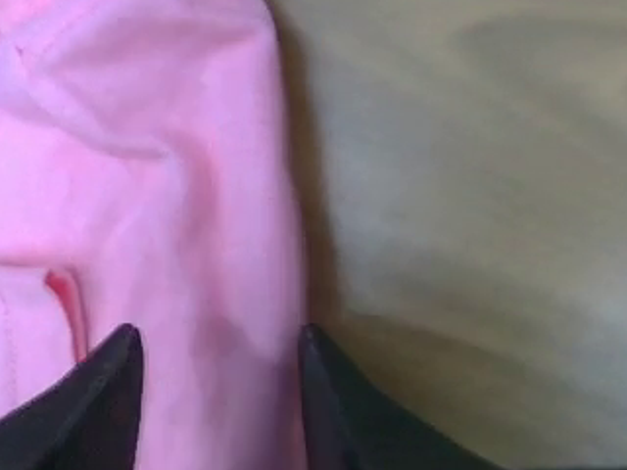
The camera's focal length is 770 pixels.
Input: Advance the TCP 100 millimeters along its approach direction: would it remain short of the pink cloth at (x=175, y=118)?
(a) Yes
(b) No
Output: (b) No
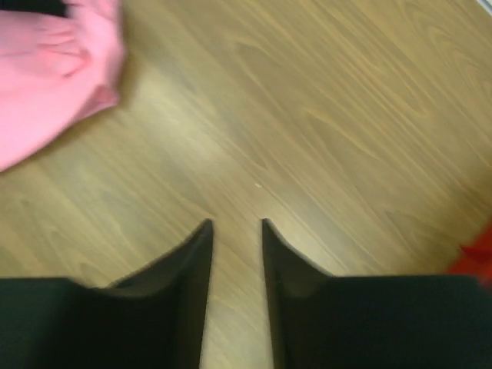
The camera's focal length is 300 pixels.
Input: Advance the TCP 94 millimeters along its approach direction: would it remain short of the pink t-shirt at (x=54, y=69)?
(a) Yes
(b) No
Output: (a) Yes
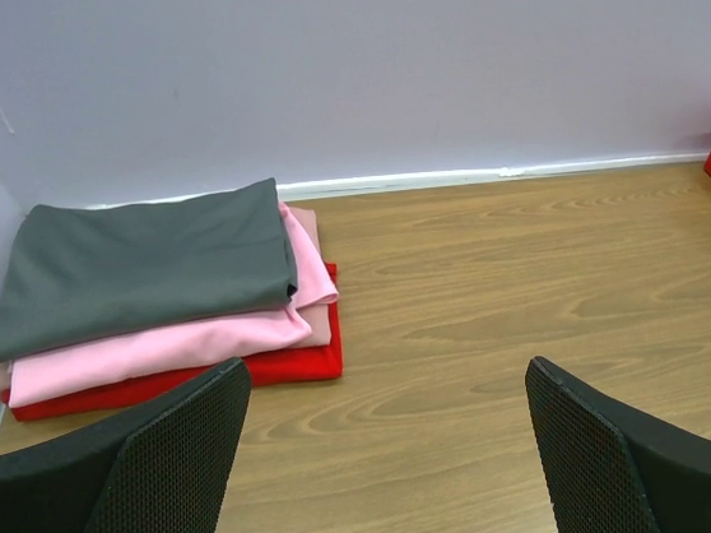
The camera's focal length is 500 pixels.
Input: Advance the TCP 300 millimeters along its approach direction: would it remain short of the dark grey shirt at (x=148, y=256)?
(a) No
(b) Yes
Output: (a) No
